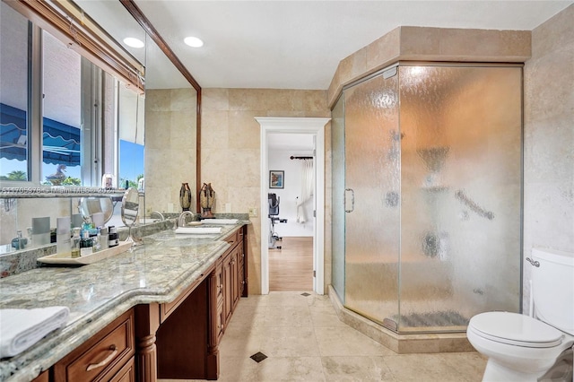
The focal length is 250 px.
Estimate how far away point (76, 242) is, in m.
1.248
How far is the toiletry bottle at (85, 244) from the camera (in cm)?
125.0
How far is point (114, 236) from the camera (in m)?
1.434
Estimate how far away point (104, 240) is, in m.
1.380
